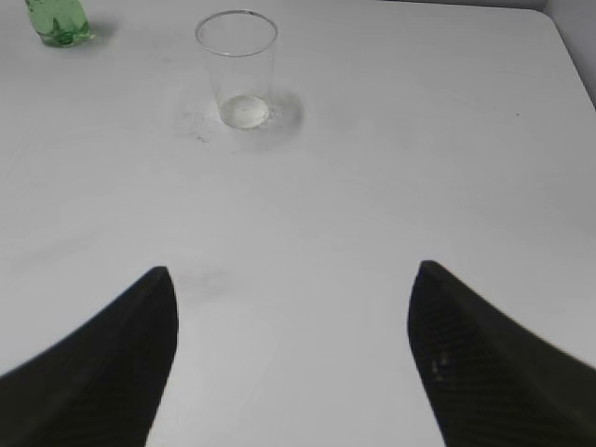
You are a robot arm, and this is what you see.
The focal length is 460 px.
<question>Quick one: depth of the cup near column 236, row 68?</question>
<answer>about 41.1 cm</answer>
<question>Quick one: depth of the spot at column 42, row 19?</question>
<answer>about 52.7 cm</answer>
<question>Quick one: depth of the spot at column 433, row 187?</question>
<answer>about 42.1 cm</answer>
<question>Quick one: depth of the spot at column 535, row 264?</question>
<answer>about 37.2 cm</answer>
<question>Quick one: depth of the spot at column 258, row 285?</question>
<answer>about 35.5 cm</answer>
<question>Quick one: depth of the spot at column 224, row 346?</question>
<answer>about 32.6 cm</answer>
